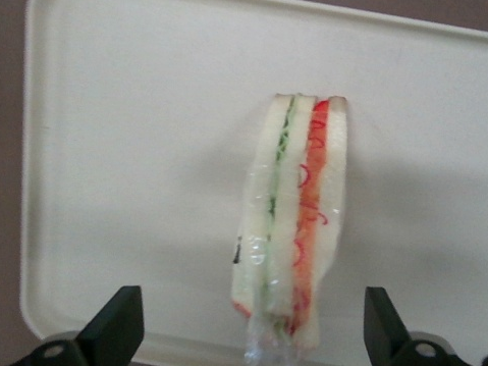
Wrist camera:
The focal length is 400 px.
(1) Is the sandwich at (293, 223) too wide to fit in a gripper that opens to 10 centimeters?
Solution: no
(2) Horizontally in the photo, is the path from the sandwich at (293, 223) to the cream tray at (142, 121) to the right or to the left?
Solution: left
(3) Which direction in the image, down or up, should the sandwich at (293, 223) be moved toward the cream tray at (142, 121)?
Solution: up
